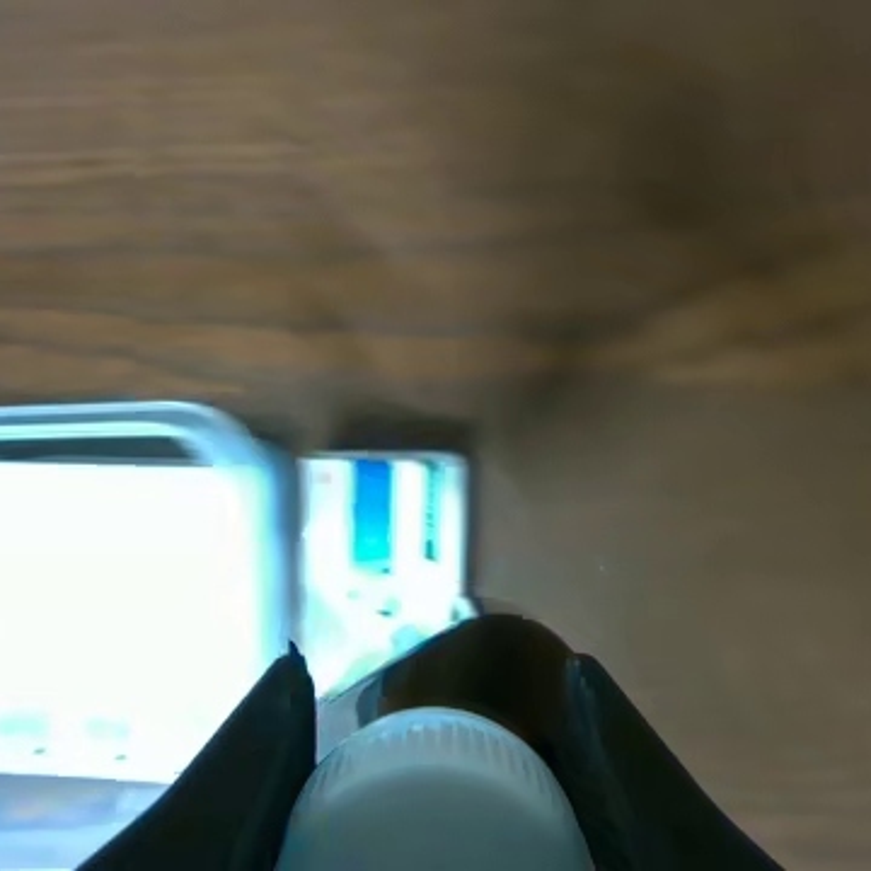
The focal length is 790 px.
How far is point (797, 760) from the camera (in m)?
0.267
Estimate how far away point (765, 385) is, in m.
0.267
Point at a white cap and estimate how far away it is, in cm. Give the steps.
Position in the image: (431, 797)
Edges: (303, 789), (560, 789)
Size in the image = 560 - 303 = 257 px
Actual size ~ 2.5 cm
Depth = focal length * actual size / size in the image = 790 * 2.5 / 257 = 7.7 cm
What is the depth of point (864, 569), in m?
0.266
